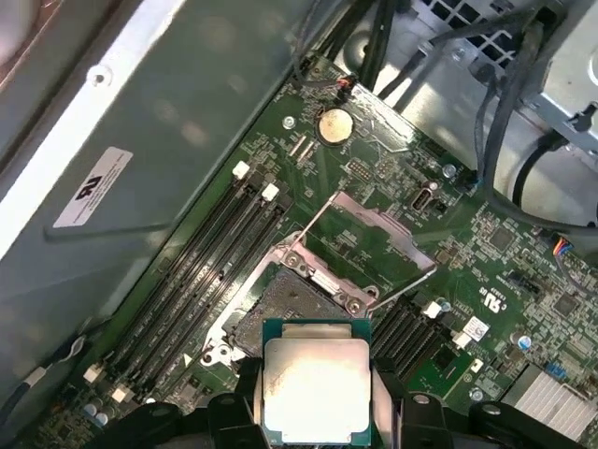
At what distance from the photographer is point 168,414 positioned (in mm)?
106

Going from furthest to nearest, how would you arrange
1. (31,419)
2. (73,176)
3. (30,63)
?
(31,419) → (73,176) → (30,63)

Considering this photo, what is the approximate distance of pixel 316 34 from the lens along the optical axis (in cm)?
21.5

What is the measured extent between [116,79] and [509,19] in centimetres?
20.1

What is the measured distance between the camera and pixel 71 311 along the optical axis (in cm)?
17.4

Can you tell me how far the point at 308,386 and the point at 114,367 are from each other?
136mm

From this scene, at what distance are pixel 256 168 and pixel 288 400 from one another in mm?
131

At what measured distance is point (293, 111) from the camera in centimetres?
22.2

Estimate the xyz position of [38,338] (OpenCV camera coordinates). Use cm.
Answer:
(-11.3, 4.8, 16.0)

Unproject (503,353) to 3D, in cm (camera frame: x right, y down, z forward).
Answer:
(12.9, 7.8, 23.0)

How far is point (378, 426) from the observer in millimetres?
132

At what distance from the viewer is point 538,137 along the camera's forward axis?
0.235 meters

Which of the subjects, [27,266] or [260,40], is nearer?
[27,266]

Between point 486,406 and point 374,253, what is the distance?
0.419ft

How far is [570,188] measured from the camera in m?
0.237

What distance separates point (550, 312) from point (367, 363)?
0.497 ft

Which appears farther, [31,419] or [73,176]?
[31,419]

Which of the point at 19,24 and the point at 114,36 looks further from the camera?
the point at 19,24

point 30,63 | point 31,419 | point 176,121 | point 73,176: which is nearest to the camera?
point 30,63

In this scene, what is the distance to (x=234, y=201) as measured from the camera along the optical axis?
0.733 feet

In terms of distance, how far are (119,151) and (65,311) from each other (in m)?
0.096

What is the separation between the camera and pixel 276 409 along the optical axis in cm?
15.0

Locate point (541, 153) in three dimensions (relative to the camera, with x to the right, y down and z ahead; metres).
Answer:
(0.151, -0.046, 0.227)
